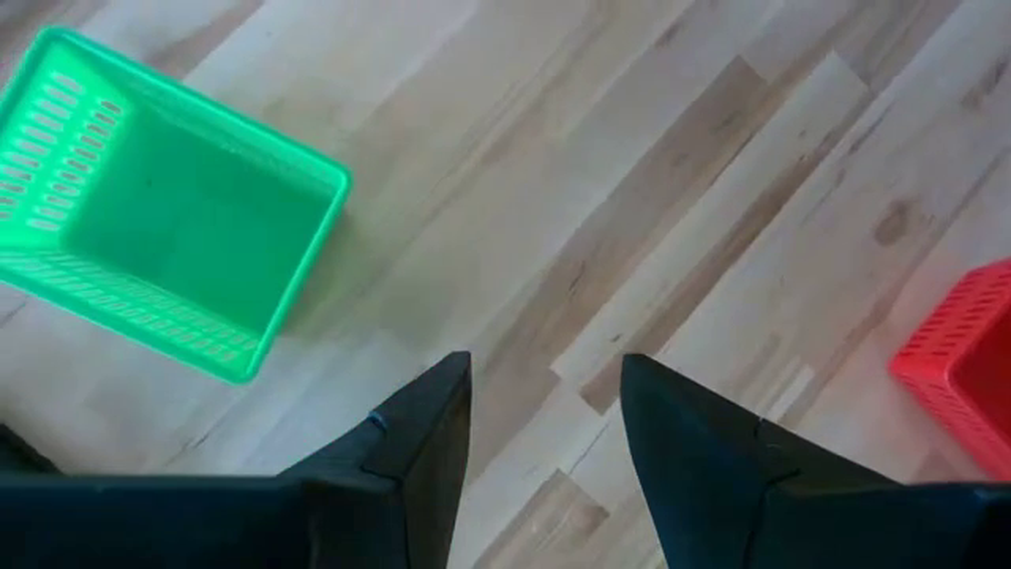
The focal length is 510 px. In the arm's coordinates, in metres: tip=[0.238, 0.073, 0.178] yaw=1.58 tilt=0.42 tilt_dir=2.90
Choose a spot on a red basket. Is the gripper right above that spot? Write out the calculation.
Red basket: at (953, 361)
Where the gripper would land: (491, 342)
Error right in the picture ~ 0.246 m
Error up in the picture ~ -0.009 m
Picture right, in the arm's axes = (cos(yaw), sin(yaw)) = (cos(1.58), sin(1.58)) = (-0.009, 1.000)
Picture up, in the arm's axes = (-sin(yaw), cos(yaw)) = (-1.000, -0.009)
Move = error right * picture right + error up * picture up = 0.246 * (-0.009, 1.000) + (-0.009) * (-1.000, -0.009) = (0.007, 0.246) m
New position = tip + move = (0.238, 0.073) + (0.007, 0.246) = (0.245, 0.319) m
Distance to move = sqrt(0.007**2 + 0.246**2) = 0.246 m
Lined up (within 0.02 m)? 0.246 >= 0.02, so no
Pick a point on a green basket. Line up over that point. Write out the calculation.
Green basket: at (169, 207)
Where the gripper would land: (491, 342)
Error right in the picture ~ -0.180 m
Error up in the picture ~ 0.076 m
Picture right, in the arm's axes = (cos(yaw), sin(yaw)) = (cos(1.58), sin(1.58)) = (-0.009, 1.000)
Picture up, in the arm's axes = (-sin(yaw), cos(yaw)) = (-1.000, -0.009)
Move = error right * picture right + error up * picture up = -0.180 * (-0.009, 1.000) + 0.076 * (-1.000, -0.009) = (-0.074, -0.181) m
New position = tip + move = (0.238, 0.073) + (-0.074, -0.181) = (0.164, -0.108) m
Distance to move = sqrt((-0.074)**2 + (-0.181)**2) = 0.196 m
Lined up already (within 0.02 m)? 0.196 >= 0.02, so no
